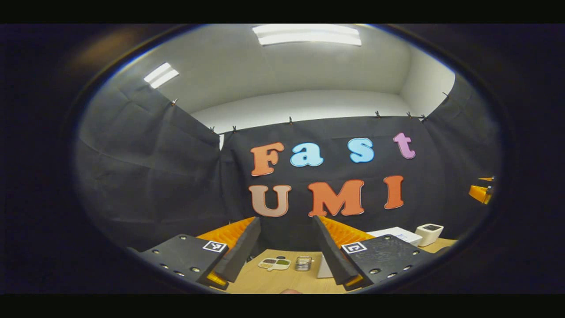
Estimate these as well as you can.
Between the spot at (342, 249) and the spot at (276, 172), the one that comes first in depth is the spot at (342, 249).
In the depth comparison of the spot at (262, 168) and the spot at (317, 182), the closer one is the spot at (317, 182).
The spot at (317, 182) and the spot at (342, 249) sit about 0.85m from each other.
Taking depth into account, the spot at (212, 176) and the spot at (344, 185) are 1.03m apart.
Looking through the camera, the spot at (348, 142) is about 0.89m away.
